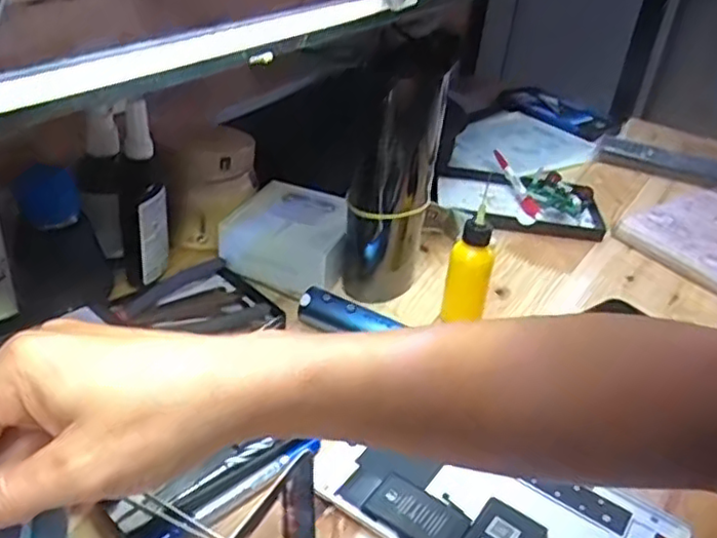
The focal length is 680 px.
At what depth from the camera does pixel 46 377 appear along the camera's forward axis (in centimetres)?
24.8

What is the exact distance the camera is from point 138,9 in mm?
194

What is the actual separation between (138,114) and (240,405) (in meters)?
0.306

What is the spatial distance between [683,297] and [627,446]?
36.8 cm

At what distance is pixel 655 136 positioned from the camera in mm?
852

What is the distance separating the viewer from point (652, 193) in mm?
787

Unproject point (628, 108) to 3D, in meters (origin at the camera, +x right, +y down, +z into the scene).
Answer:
(0.380, -0.226, 0.955)

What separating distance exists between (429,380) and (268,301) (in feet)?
0.911

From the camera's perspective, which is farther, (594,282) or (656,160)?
(656,160)

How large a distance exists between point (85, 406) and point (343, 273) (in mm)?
343

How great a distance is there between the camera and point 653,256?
656 mm

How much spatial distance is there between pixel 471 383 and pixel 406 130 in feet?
0.927

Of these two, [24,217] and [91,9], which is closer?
[91,9]

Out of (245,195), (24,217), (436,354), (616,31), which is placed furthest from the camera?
(616,31)

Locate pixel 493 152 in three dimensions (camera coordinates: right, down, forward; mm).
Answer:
(155, -133, 777)

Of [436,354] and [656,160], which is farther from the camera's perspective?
[656,160]

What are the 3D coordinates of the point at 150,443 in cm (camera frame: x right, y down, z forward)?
(-7.7, 6.5, 25.2)

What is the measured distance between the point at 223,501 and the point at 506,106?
27.64 inches

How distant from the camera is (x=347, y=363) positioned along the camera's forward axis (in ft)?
0.894

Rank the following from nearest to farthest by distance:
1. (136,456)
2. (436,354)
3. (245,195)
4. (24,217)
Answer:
(136,456)
(436,354)
(24,217)
(245,195)

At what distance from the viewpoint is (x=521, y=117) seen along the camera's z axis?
0.892 meters

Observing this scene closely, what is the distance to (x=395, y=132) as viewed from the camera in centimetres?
51.8

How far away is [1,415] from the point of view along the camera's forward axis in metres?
0.251
